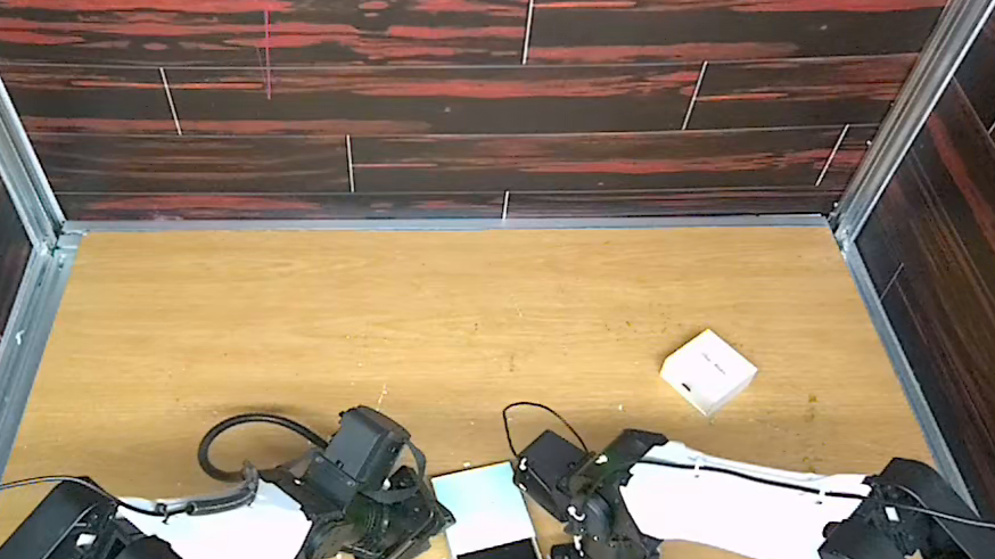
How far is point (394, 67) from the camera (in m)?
1.029
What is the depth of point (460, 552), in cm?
88.2
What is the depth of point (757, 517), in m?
0.544
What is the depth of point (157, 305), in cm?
113.7
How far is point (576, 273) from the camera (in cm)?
117.0
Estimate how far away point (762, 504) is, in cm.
54.6
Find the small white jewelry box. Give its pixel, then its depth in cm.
(712, 372), 102.6 cm
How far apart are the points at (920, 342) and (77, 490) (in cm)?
105.2
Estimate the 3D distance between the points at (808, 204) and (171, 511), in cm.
107.0
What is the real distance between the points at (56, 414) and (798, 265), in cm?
101.2
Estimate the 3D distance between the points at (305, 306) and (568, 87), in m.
0.451
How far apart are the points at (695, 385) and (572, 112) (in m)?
0.382
